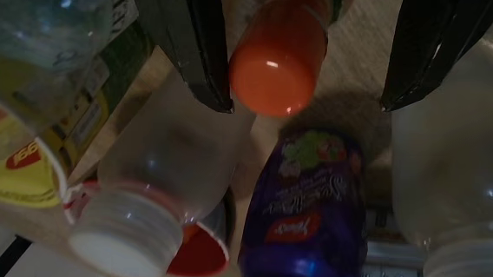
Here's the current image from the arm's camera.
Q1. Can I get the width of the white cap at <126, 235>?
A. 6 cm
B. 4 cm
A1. B

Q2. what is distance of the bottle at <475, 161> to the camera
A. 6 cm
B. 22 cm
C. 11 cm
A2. C

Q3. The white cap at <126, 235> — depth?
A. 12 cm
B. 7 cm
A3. A

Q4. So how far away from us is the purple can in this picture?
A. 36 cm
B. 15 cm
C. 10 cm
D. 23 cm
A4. B

